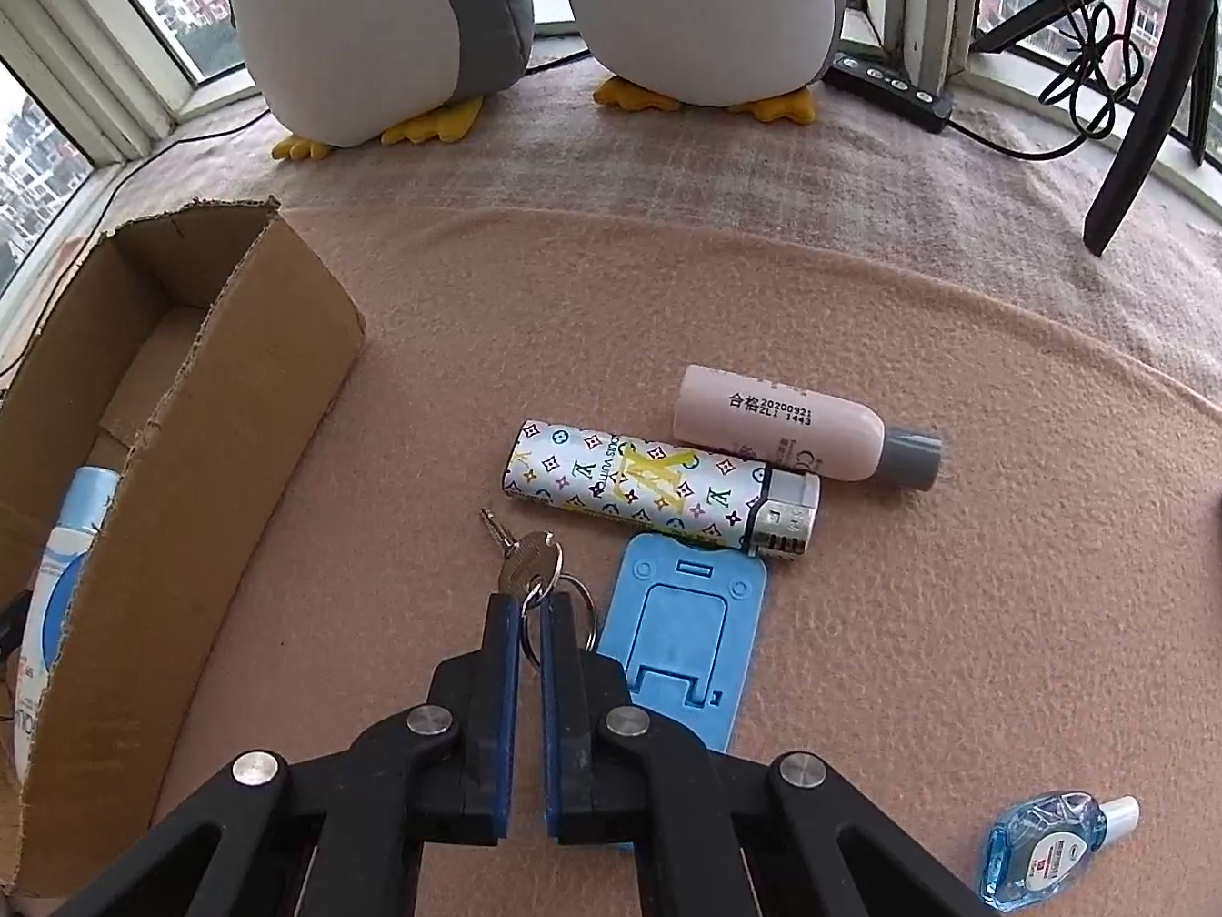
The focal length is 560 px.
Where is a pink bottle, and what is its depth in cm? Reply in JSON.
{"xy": [786, 426], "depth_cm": 12.6}
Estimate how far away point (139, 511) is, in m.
0.122
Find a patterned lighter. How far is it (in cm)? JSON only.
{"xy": [719, 499], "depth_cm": 13.1}
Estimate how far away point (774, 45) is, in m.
0.164
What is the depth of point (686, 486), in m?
0.134
